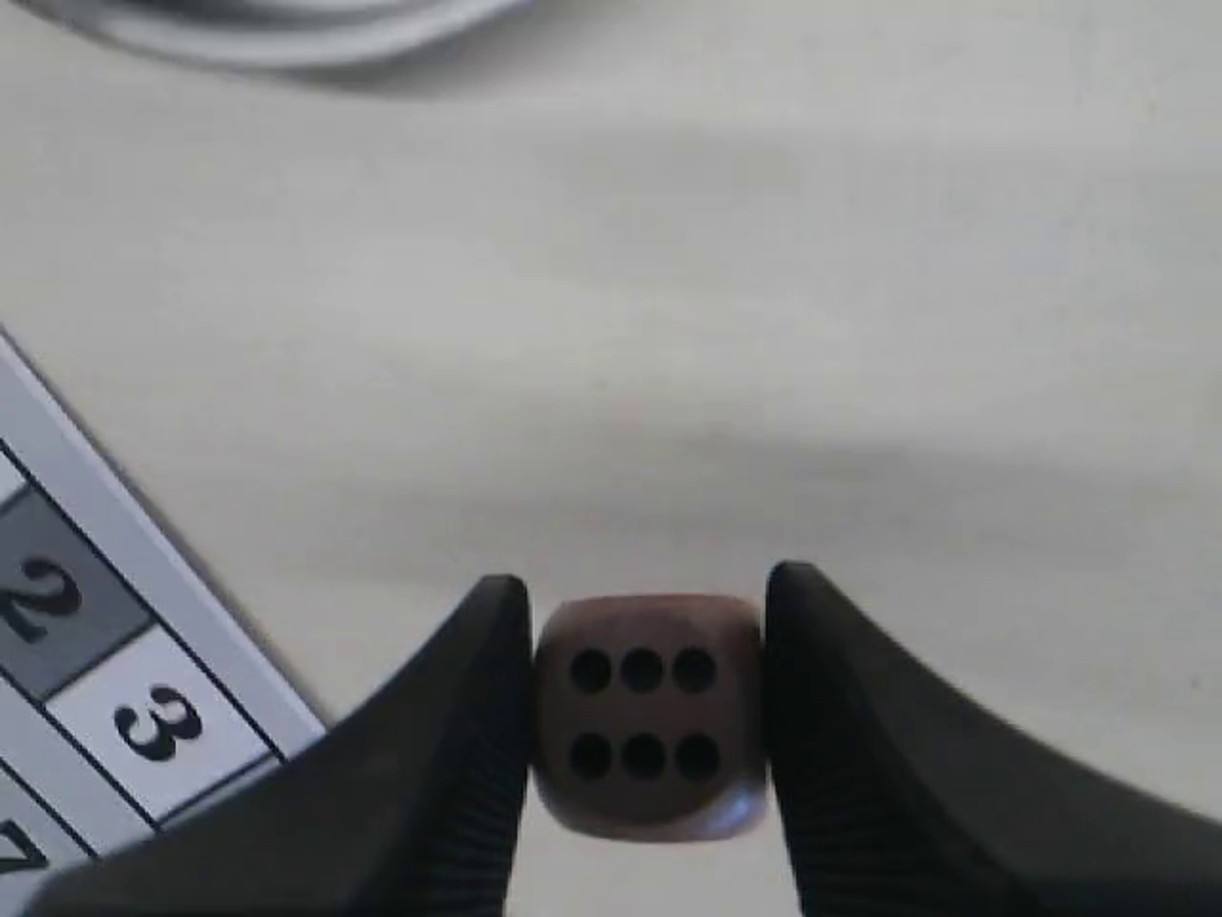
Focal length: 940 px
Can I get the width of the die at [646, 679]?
27 millimetres wide.
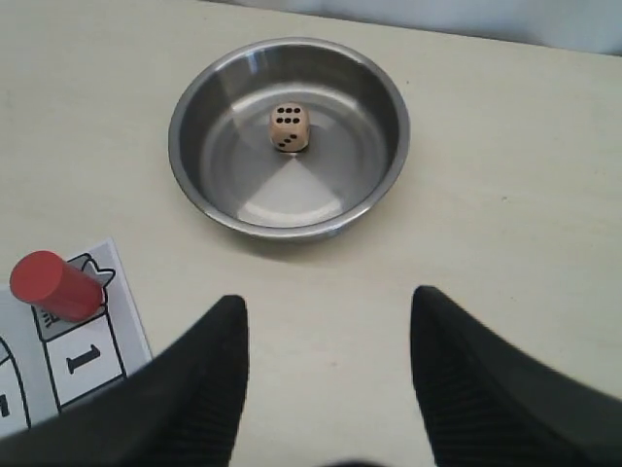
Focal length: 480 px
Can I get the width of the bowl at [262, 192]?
175 millimetres wide.
